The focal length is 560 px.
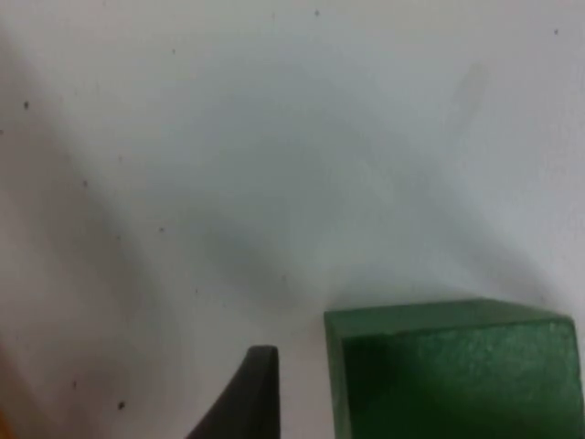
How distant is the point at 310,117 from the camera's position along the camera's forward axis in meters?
0.17

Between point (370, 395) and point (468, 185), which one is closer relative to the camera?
point (370, 395)

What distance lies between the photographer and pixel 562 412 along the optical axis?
0.380 ft

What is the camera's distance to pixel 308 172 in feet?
0.55

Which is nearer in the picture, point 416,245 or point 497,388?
point 497,388

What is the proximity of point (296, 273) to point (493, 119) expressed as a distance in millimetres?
74

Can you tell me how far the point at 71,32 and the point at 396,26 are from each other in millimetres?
96

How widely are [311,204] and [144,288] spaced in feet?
0.18

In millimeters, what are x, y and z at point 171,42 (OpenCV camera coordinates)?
(-37, -56, 168)

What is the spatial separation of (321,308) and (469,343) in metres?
0.06

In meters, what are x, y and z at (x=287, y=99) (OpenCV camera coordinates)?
(-0.003, -0.039, 0.167)

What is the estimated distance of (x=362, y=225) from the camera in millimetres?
166

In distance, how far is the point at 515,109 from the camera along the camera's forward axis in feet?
0.55

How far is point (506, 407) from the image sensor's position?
11.5 cm

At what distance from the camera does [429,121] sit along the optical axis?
0.551ft

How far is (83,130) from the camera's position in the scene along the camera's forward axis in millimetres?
166

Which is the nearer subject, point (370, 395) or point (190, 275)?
point (370, 395)

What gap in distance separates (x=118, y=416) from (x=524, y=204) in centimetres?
13.3

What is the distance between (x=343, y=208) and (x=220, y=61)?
2.25 inches

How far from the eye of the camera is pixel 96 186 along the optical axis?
16.5 cm

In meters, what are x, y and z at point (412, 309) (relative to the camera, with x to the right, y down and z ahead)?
(0.032, 0.022, 0.152)
